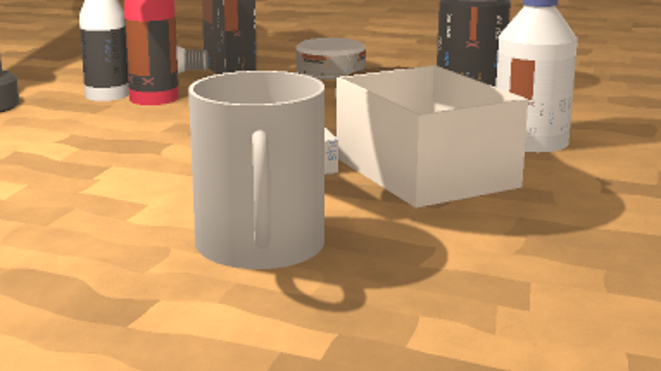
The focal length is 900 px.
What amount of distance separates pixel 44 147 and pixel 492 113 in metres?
0.412

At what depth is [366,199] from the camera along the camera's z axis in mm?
716

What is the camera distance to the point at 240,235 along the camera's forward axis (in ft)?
1.937

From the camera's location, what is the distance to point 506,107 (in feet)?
2.333

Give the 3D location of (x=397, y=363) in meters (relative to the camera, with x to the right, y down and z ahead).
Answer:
(0.035, 0.095, 0.497)

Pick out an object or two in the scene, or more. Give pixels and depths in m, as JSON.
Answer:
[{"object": "mug", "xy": [232, 168], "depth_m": 0.575}, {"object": "can", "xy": [330, 57], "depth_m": 1.056}, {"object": "bin", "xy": [432, 140], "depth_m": 0.688}, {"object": "bottle", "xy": [541, 68], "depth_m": 0.799}]

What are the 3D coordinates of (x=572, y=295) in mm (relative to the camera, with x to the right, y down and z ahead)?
(146, 67, 574)

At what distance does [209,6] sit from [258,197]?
23.28 inches

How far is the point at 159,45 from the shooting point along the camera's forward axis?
94.2 centimetres

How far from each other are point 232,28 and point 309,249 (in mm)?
495

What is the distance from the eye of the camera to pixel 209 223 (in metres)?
0.599

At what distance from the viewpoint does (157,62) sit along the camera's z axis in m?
0.947

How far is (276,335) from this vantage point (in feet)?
1.708

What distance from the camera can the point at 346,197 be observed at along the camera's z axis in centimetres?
71.9
